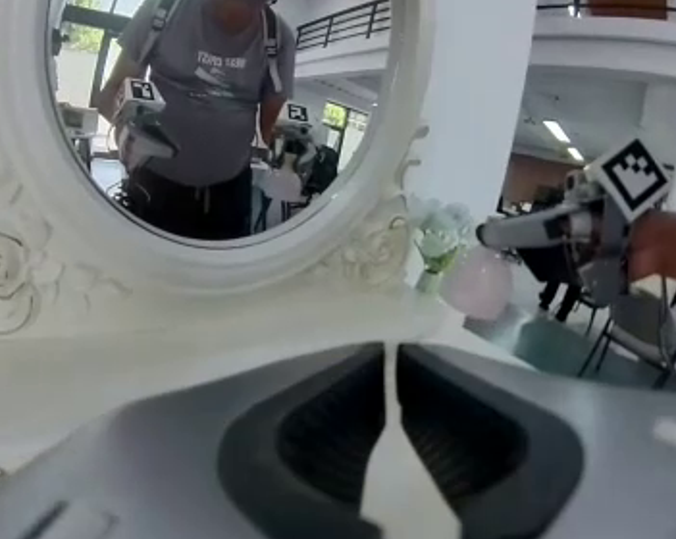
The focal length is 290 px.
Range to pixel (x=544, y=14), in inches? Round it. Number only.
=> 72
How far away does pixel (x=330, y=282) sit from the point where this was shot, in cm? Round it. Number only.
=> 48
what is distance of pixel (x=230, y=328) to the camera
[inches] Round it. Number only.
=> 15
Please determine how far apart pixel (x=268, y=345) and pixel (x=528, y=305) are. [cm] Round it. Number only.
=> 334
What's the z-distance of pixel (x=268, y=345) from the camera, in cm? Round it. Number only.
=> 38
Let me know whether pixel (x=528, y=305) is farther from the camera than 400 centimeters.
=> Nope
